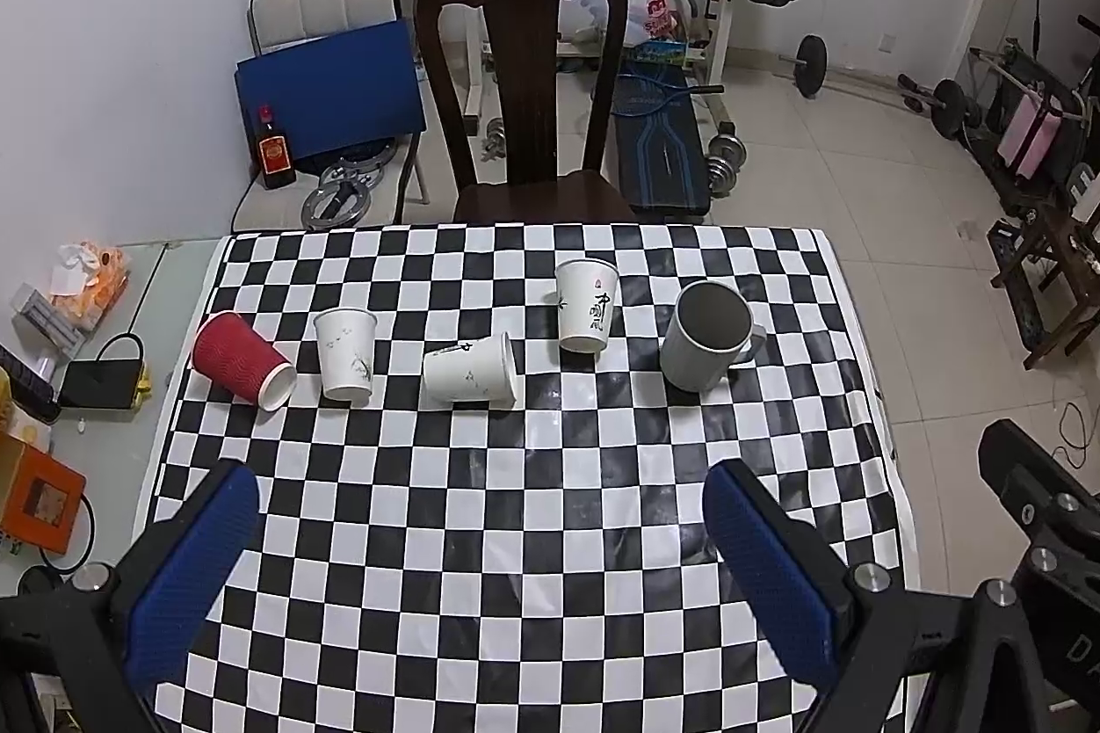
Where would the mug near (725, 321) land, bottom or top, once the image is given a quarter-turn counterclockwise? top
Suppose the picture is shown in a mirror. Does the mug then appear on the left? yes
